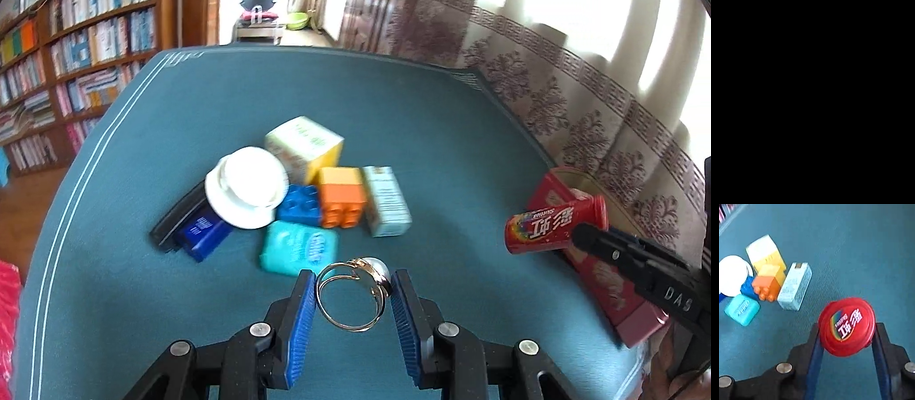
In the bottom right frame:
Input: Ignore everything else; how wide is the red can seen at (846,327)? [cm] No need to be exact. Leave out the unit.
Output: 3
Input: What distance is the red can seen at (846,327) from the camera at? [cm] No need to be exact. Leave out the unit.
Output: 10
